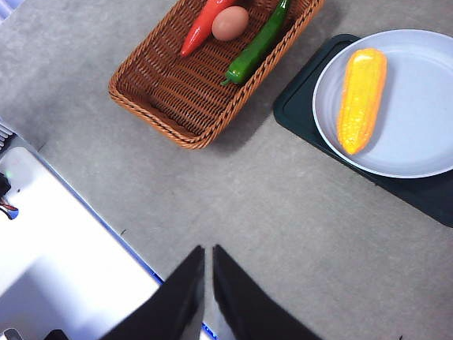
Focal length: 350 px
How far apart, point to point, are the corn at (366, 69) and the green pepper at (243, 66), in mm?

About 151 mm, straight-line.

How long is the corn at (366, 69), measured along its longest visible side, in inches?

It's about 5.2 in long.

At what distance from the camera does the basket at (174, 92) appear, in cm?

The depth is 53.9 cm.

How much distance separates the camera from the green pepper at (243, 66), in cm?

Roughly 47.8 cm from the viewpoint.

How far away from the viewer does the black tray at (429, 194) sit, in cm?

About 39.6 cm.

